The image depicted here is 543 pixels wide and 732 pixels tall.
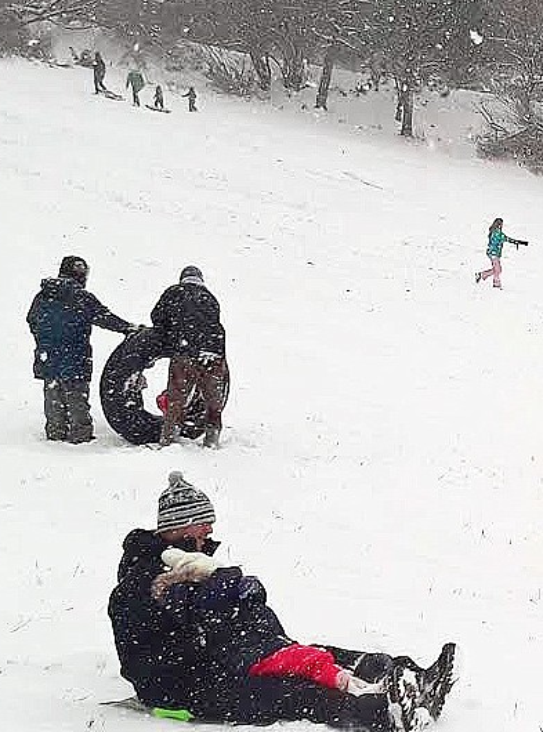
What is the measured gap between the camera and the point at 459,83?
43.6 meters

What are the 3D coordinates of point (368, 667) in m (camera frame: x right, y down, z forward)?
(0.45, 1.40, 5.42)

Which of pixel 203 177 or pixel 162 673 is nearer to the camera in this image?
pixel 162 673

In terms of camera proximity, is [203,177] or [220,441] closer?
[220,441]

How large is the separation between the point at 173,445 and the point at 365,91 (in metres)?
37.2

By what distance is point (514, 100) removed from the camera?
43720 mm

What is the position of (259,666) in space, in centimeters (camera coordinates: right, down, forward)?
(-6, 137, 532)

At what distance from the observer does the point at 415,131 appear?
43.3 meters

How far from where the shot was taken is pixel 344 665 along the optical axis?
549 centimetres

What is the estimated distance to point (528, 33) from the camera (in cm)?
4303

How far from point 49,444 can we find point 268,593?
4.32m

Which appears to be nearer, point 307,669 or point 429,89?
point 307,669

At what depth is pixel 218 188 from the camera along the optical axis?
28.2 meters

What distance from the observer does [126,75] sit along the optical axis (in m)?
44.8

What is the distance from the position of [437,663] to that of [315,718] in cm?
62

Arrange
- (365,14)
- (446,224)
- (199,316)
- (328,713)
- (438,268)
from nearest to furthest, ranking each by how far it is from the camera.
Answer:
(328,713) < (199,316) < (438,268) < (446,224) < (365,14)

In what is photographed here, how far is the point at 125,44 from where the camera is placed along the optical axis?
47.9 m

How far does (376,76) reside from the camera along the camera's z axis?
1766 inches

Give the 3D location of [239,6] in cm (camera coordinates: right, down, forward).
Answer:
(-123, -1398, 4446)

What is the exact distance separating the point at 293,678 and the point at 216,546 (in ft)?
2.32

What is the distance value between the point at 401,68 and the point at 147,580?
128 feet

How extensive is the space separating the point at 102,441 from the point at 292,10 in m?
35.0

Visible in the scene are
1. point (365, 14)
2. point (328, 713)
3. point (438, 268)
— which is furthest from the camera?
point (365, 14)
